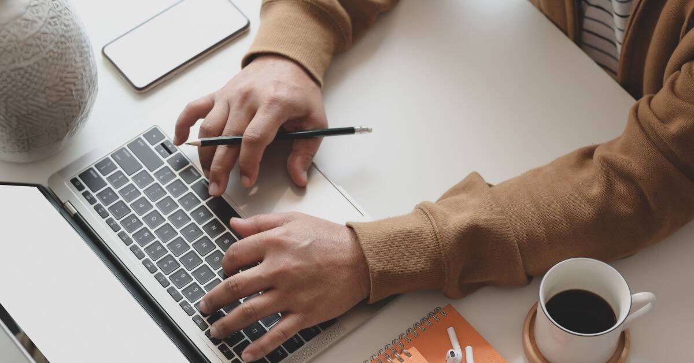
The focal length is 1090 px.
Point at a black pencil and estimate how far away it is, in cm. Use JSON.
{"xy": [280, 136], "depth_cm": 110.8}
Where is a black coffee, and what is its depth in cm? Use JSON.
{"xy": [580, 311], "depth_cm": 95.7}
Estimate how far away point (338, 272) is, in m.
1.013
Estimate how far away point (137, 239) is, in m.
1.050
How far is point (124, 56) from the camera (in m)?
1.181
